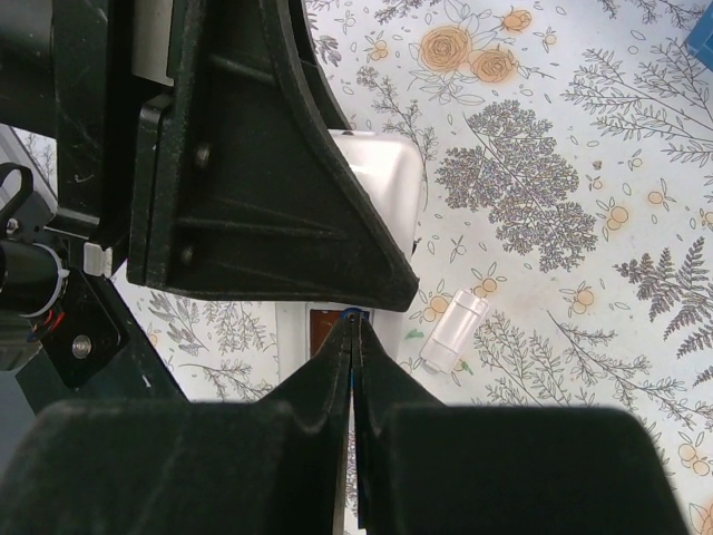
<question>How far away does the spot at x=676, y=375 sit from the point where this was shot?
1: 26.4 centimetres
2: 12.2 centimetres
3: 17.9 centimetres
4: 38.9 centimetres</question>
<answer>1</answer>
<question>How far away does the spot at x=140, y=211 sit from the point where this was shot?
1: 7.4 centimetres
2: 10.5 centimetres</question>
<answer>2</answer>
<question>How far away does the spot at x=44, y=80 sit from the point where this was shot?
1: 9.8 centimetres
2: 16.6 centimetres
3: 28.0 centimetres
4: 47.2 centimetres</question>
<answer>1</answer>
<question>How far away does the spot at x=368, y=375 sit from the point where this was shot?
1: 20.5 centimetres
2: 4.3 centimetres
3: 2.0 centimetres
4: 9.4 centimetres</question>
<answer>4</answer>
